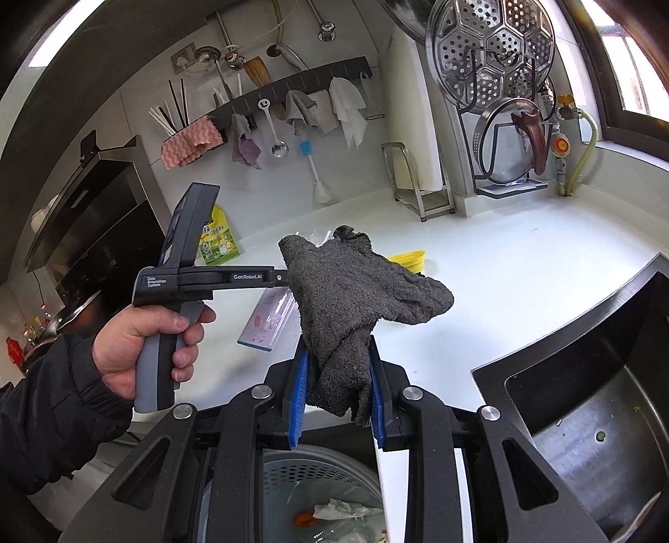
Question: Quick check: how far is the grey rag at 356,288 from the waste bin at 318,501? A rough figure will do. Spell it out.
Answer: four hundred twenty-four millimetres

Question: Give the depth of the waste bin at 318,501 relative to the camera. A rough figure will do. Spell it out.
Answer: three hundred twenty-two millimetres

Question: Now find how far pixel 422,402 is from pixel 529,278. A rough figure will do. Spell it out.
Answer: two hundred ninety-one millimetres

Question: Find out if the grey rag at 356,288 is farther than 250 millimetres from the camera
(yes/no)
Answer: no

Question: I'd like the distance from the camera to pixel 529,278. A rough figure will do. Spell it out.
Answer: two hundred fifty-eight millimetres

